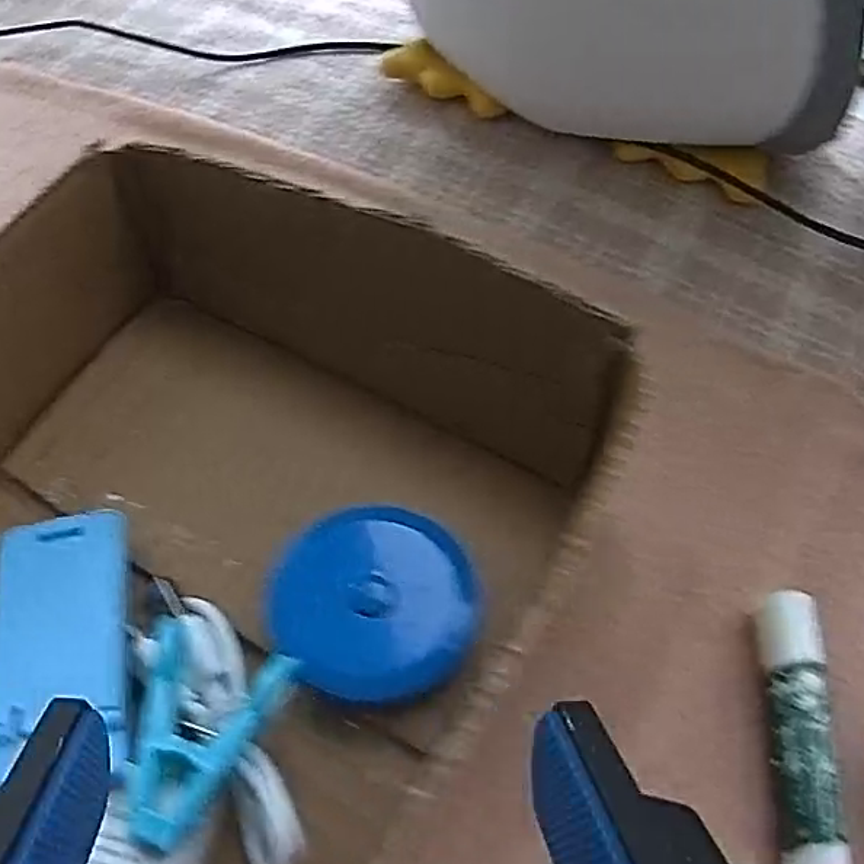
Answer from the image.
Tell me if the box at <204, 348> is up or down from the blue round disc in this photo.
up
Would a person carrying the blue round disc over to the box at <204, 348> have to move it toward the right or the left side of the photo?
left
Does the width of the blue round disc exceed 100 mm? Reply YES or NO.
NO
